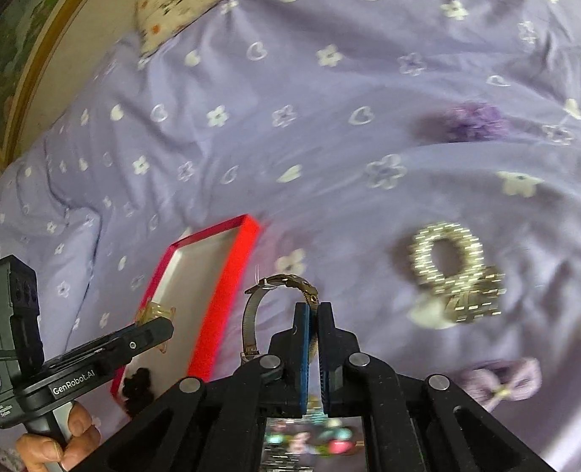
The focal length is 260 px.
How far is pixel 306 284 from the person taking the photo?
0.142 metres

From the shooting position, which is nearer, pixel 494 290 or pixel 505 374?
pixel 505 374

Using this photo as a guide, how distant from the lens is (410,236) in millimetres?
206

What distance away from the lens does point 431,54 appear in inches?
11.69

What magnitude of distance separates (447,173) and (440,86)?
20.3cm

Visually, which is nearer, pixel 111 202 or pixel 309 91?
pixel 309 91

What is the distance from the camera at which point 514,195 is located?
15.9 cm

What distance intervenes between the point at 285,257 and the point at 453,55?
411 millimetres

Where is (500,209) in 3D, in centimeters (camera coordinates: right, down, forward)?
(17.4, -2.4, 16.3)

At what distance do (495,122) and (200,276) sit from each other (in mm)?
423

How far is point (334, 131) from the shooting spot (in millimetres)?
371

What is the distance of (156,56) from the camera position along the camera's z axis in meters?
0.423

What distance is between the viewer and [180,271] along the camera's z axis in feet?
1.332

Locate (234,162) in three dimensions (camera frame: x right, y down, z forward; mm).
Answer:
(-105, -137, 464)

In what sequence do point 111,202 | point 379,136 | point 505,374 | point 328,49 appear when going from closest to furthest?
point 505,374, point 379,136, point 328,49, point 111,202

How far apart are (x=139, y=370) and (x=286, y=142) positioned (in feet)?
1.376

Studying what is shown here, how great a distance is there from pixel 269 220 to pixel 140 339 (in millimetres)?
215

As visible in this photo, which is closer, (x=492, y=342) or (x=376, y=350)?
(x=492, y=342)

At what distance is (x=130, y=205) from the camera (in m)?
0.603

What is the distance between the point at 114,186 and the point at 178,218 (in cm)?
29.8

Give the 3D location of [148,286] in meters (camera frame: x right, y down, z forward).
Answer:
(-0.267, 0.092, 0.427)

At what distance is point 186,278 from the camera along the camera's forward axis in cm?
37.7

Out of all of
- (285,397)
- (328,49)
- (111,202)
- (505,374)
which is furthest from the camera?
(111,202)
